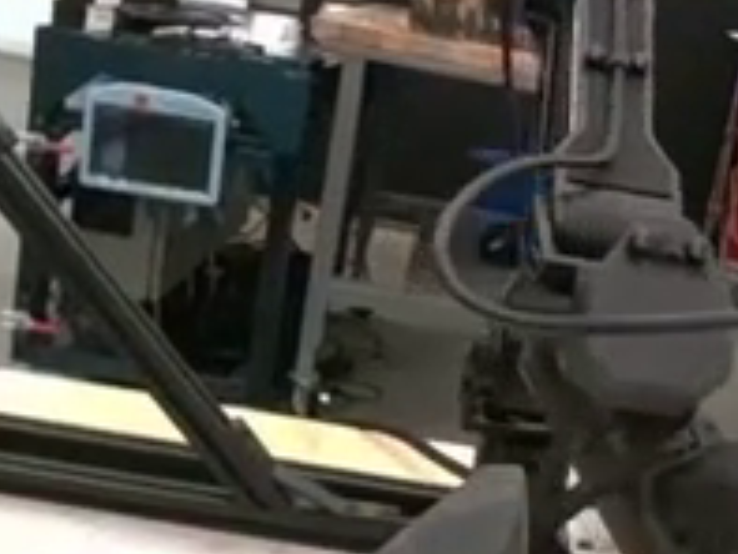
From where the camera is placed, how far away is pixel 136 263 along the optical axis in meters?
2.789

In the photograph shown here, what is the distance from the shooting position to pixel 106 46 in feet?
8.461

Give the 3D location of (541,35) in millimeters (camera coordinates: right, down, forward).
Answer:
(96, -132, 661)

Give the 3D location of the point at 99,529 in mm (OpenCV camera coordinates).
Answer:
(-139, 133, 661)

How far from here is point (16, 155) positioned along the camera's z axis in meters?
0.649

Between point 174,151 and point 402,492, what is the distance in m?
1.933

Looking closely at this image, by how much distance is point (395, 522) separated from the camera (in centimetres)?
66.9

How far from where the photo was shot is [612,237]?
50.1 cm

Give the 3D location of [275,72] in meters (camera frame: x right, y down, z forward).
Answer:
(-0.183, -0.423, 2.586)

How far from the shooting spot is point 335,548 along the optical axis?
0.672m

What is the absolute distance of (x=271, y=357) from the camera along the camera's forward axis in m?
2.873

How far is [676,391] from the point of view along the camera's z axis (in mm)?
460

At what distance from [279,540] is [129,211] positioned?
2.143 meters

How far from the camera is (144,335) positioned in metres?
0.668

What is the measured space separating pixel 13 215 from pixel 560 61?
289 mm
